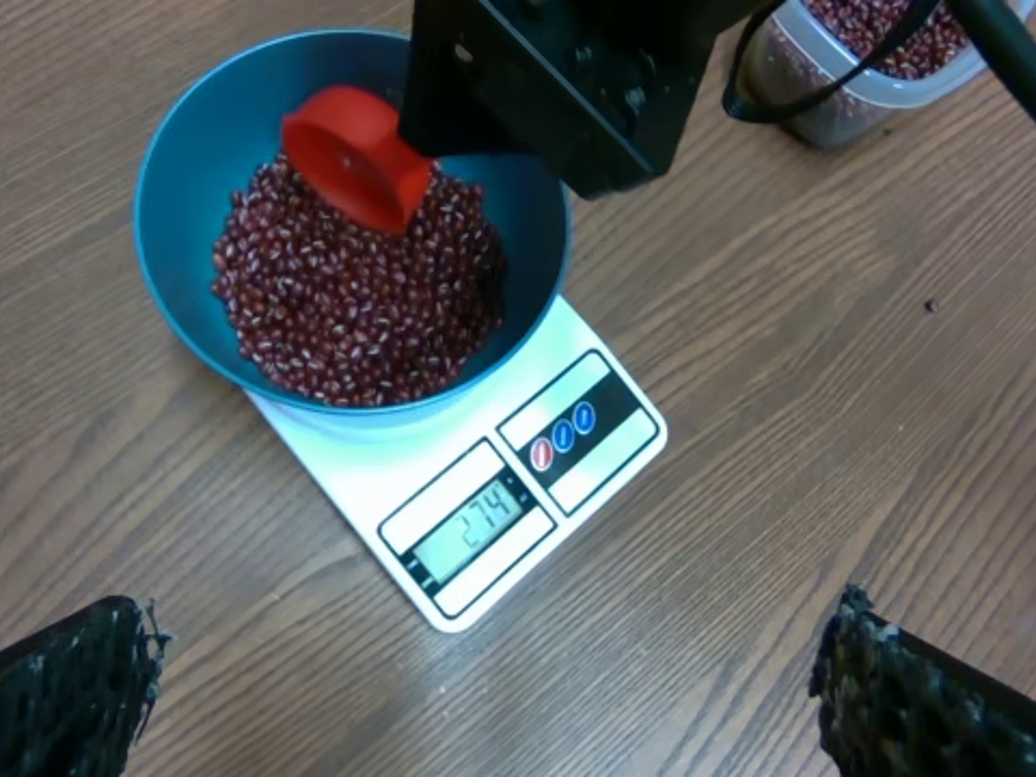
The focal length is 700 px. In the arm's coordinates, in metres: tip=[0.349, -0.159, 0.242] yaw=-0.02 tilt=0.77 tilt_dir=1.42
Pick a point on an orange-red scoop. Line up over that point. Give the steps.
Orange-red scoop: at (363, 169)
Where the gripper would land: (422, 622)
Gap right in the image ≈ -0.035 m
Gap up in the image ≈ 0.177 m
Image right, in the arm's axes = (cos(yaw), sin(yaw)) = (cos(-0.02), sin(-0.02)) = (1.000, -0.020)
Image up, in the arm's axes = (-sin(yaw), cos(yaw)) = (0.020, 1.000)
Move = gap right · image right + gap up · image up = -0.035 · (1.000, -0.020) + 0.177 · (0.020, 1.000) = (-0.031, 0.178) m
Target = tip + move = (0.349, -0.159) + (-0.031, 0.178) = (0.318, 0.019) m
Distance to move = √((-0.031)² + 0.178²) = 0.181 m
Lined up already (within 0.02 m)? 0.181 ≥ 0.02, so no
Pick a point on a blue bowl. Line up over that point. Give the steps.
Blue bowl: at (219, 132)
Where the gripper would land: (422, 622)
Gap right in the image ≈ -0.096 m
Gap up in the image ≈ 0.194 m
Image right, in the arm's axes = (cos(yaw), sin(yaw)) = (cos(-0.02), sin(-0.02)) = (1.000, -0.020)
Image up, in the arm's axes = (-sin(yaw), cos(yaw)) = (0.020, 1.000)
Move = gap right · image right + gap up · image up = -0.096 · (1.000, -0.020) + 0.194 · (0.020, 1.000) = (-0.092, 0.196) m
Target = tip + move = (0.349, -0.159) + (-0.092, 0.196) = (0.257, 0.037) m
Distance to move = √((-0.092)² + 0.196²) = 0.217 m
Lined up already (within 0.02 m)? 0.217 ≥ 0.02, so no
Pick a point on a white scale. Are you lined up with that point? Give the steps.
White scale: at (462, 486)
Where the gripper would land: (422, 622)
Gap right in the image ≈ 0.016 m
Gap up in the image ≈ 0.061 m
Image right, in the arm's axes = (cos(yaw), sin(yaw)) = (cos(-0.02), sin(-0.02)) = (1.000, -0.020)
Image up, in the arm's axes = (-sin(yaw), cos(yaw)) = (0.020, 1.000)
Move = gap right · image right + gap up · image up = 0.016 · (1.000, -0.020) + 0.061 · (0.020, 1.000) = (0.017, 0.061) m
Target = tip + move = (0.349, -0.159) + (0.017, 0.061) = (0.366, -0.098) m
Distance to move = √(0.017² + 0.061²) = 0.063 m
Lined up (within 0.02 m)? 0.063 ≥ 0.02, so no
